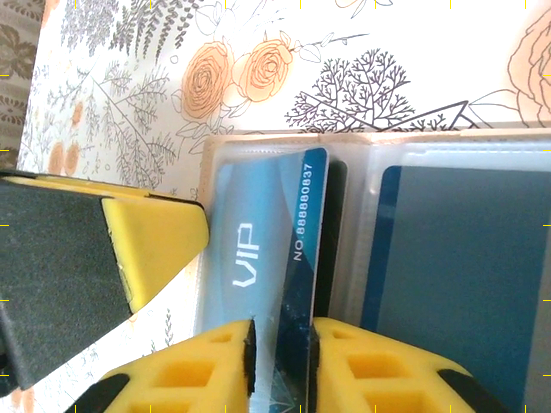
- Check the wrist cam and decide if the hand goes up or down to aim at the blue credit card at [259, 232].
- Up
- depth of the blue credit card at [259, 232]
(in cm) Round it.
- 11 centimetres
